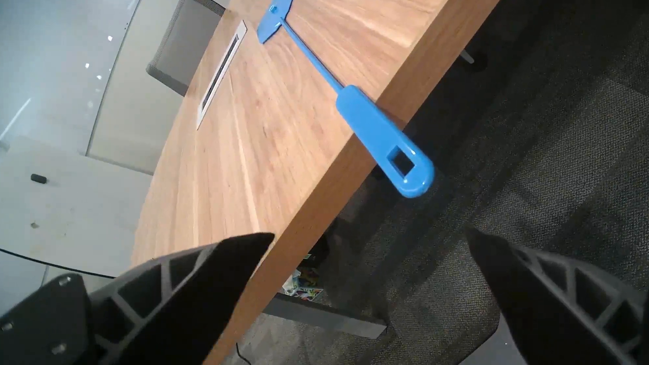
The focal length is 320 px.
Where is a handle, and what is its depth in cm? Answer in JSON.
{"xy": [383, 139], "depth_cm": 17.4}
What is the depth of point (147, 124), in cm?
274.2
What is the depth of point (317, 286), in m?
1.363
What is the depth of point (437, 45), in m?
0.197
